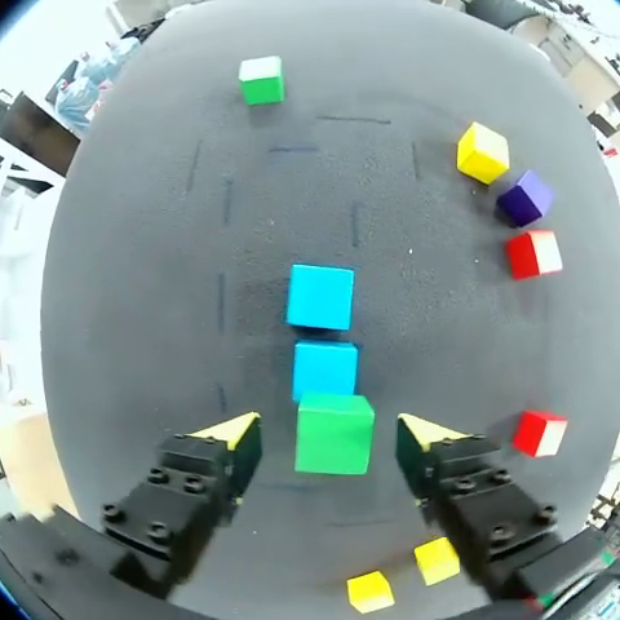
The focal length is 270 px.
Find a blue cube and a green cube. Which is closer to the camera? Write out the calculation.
Blue cube: pixel (319, 289), depth ≈ 13.3 cm
Green cube: pixel (333, 423), depth ≈ 10.3 cm
Comparison: 10.3 < 13.3
Answer: green cube
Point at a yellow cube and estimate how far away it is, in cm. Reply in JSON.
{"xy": [483, 158], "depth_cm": 14.3}
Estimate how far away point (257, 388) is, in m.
0.159
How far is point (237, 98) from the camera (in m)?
0.166
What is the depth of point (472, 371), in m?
0.164
